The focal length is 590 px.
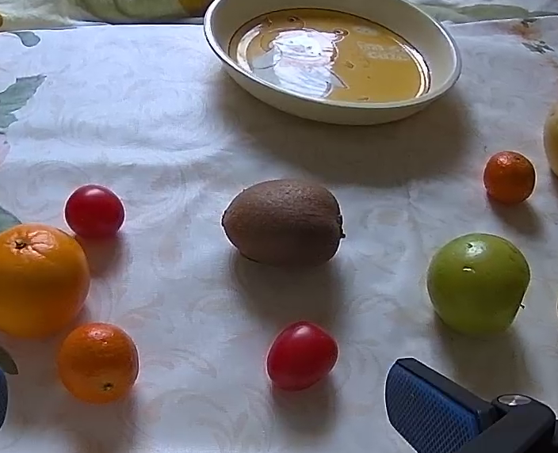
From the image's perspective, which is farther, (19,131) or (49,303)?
(19,131)

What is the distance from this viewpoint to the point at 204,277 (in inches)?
12.07

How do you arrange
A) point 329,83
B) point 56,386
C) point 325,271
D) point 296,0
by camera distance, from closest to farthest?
point 56,386, point 325,271, point 329,83, point 296,0

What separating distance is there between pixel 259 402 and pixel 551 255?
20.8 cm

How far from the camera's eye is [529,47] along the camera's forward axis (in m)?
0.523

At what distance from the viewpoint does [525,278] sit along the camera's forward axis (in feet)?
0.924

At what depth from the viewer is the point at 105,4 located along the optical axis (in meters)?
0.789

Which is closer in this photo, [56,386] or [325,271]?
[56,386]

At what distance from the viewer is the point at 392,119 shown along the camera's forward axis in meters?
0.390

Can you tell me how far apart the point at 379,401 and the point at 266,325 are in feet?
0.222

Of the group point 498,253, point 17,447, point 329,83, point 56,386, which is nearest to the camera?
point 17,447

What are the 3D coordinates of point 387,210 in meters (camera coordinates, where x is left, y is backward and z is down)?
(-0.066, -0.354, -0.010)

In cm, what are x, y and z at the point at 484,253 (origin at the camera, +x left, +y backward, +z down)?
(-10.2, -28.1, 1.3)

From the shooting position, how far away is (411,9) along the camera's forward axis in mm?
468

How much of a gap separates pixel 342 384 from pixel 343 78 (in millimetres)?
241

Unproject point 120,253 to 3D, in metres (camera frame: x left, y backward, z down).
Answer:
(0.085, -0.311, 0.015)

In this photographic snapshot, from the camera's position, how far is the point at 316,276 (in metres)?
0.315

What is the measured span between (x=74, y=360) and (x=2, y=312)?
0.043 meters

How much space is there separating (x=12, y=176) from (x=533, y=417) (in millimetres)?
331

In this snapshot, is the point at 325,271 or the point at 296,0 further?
the point at 296,0

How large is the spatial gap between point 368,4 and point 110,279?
335mm

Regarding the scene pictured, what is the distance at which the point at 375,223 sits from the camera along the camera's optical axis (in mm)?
345

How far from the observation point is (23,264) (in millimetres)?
245
